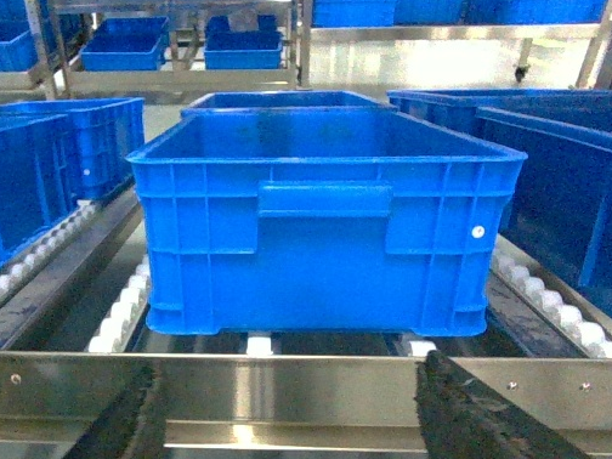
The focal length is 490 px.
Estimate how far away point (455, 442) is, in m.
0.083
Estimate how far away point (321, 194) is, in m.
0.381
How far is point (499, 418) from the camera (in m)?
0.076
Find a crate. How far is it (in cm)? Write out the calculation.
Location: (326, 214)
Endpoints: (146, 221), (498, 222)
Span in pixels = sqrt((498 - 146)^2 + (222 - 221)^2) = 352 px
True span ≈ 29.3 cm
Distance from the camera = focal length * true span / span in pixels = 490 * 29.3 / 352 = 40.8 cm
